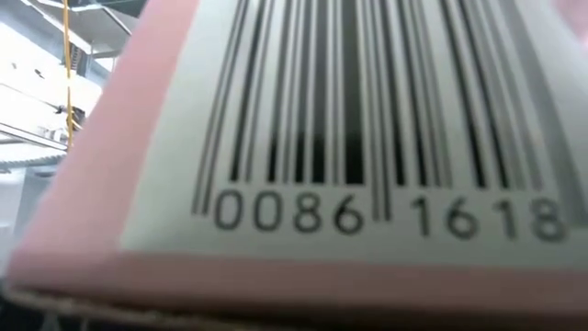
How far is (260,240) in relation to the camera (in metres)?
0.026

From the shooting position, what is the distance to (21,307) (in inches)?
1.41

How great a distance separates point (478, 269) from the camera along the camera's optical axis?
0.081 feet

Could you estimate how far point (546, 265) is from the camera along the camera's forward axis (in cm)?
2.5

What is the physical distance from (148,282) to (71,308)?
0.019 m

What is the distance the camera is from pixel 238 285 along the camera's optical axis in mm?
25

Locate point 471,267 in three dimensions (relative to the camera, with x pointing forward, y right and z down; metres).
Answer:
(0.025, 0.015, 0.008)

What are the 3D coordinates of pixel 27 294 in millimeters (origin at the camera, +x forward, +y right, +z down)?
(35, -32, 15)

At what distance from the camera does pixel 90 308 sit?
0.035 meters

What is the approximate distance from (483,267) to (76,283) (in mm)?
44

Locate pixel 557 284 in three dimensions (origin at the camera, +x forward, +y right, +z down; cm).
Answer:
(2.4, 2.1, 0.9)

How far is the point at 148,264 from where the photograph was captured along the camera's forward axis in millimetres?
26

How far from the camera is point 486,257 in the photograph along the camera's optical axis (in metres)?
0.025

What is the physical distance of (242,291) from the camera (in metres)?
0.025
